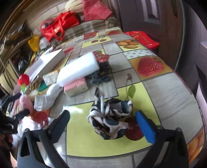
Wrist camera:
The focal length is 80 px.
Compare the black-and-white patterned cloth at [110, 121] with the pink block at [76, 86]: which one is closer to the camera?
The black-and-white patterned cloth
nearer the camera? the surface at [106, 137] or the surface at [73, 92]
The surface at [106, 137]
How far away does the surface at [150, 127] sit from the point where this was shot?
6.2 centimetres
